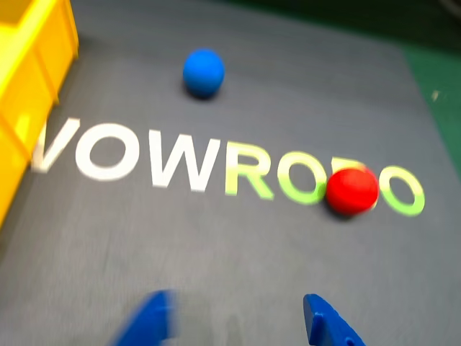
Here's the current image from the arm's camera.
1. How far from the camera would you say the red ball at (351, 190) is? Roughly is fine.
17cm.
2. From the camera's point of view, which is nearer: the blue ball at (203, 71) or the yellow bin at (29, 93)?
The yellow bin.
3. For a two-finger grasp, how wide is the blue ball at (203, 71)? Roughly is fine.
3cm.
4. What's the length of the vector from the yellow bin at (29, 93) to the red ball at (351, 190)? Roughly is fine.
20cm.
